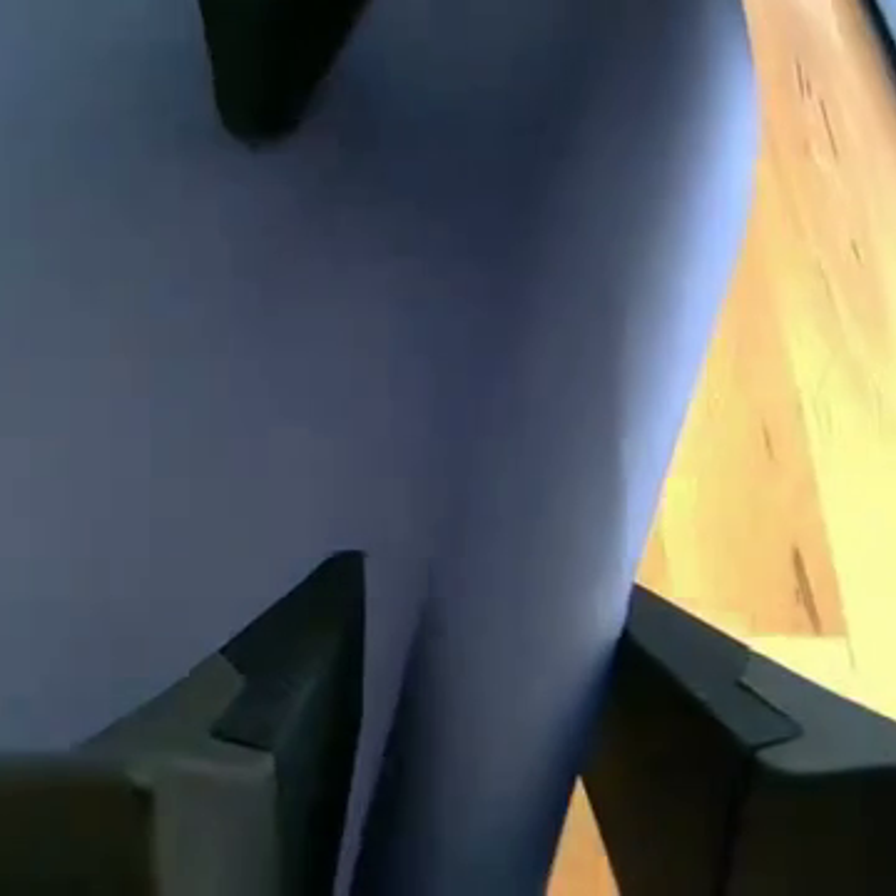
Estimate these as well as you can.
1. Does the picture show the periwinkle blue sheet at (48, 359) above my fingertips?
Yes.
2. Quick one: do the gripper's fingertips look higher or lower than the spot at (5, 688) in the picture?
Higher.
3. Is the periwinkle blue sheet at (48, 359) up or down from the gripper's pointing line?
Up.
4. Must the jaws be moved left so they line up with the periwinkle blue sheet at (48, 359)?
yes
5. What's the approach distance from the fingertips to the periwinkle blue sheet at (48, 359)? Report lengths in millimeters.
Approximately 40 mm.
